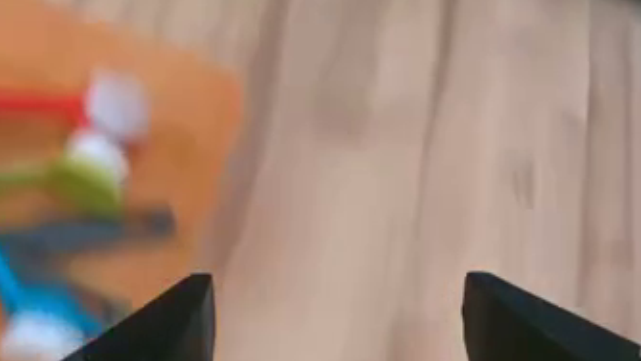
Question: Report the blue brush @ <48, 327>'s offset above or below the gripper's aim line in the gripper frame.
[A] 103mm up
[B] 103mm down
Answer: B

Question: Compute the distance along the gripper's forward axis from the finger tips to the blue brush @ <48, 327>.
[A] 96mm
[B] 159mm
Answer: B

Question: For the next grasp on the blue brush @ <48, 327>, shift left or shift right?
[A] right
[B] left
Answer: B

